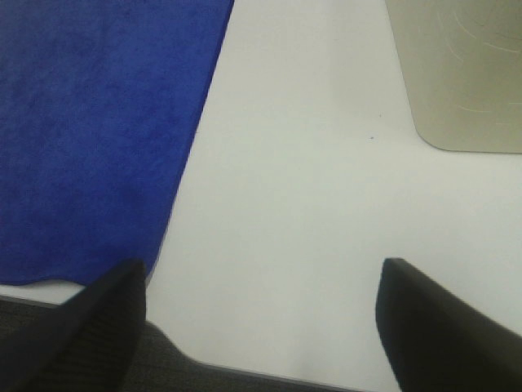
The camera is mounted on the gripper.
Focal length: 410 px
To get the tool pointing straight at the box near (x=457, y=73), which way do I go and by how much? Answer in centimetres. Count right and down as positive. [+16.6, -3.4]
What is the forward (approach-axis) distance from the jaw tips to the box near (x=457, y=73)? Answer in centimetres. 24.3
